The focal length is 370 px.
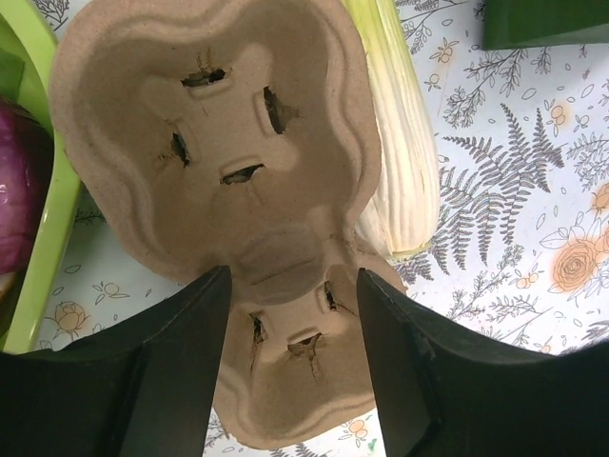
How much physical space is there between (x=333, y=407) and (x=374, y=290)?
4.36 inches

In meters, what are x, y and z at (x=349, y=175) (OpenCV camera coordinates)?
(0.021, -0.023, 0.152)

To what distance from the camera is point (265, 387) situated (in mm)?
211

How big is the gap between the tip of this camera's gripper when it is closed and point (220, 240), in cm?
3.6

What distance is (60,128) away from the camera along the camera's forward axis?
114mm

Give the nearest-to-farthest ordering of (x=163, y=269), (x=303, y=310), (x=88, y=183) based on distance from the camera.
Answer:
(x=88, y=183) < (x=163, y=269) < (x=303, y=310)

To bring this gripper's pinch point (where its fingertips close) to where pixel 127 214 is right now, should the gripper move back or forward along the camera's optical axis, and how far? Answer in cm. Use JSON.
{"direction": "back", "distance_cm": 2.0}

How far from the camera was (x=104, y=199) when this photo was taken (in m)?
0.125

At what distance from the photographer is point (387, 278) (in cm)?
17.4

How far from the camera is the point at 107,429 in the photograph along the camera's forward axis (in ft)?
0.197

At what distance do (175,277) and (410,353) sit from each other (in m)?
0.099

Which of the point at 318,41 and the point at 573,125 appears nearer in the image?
the point at 318,41

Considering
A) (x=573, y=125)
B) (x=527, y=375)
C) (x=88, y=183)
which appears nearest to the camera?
(x=527, y=375)

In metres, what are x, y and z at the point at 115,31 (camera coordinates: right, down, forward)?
(-0.053, -0.059, 0.108)

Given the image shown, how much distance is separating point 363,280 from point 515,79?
0.185 metres

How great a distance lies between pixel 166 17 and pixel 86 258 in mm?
150

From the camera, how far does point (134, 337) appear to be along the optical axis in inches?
3.08

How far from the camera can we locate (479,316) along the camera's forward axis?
0.936 feet

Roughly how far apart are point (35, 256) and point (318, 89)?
116 mm

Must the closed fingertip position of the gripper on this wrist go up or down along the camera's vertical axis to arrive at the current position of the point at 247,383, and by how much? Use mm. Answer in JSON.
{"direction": "down", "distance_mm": 61}

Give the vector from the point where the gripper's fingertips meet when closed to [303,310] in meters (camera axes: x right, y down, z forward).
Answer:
(0.005, 0.029, 0.072)

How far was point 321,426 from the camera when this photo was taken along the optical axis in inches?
7.82

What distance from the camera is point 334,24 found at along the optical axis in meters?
0.125

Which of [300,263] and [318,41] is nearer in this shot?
[318,41]

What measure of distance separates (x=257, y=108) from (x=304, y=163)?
3.2 centimetres

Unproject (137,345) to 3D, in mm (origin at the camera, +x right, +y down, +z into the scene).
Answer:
(-31, 22, 73)

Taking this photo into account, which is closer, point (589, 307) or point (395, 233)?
point (395, 233)
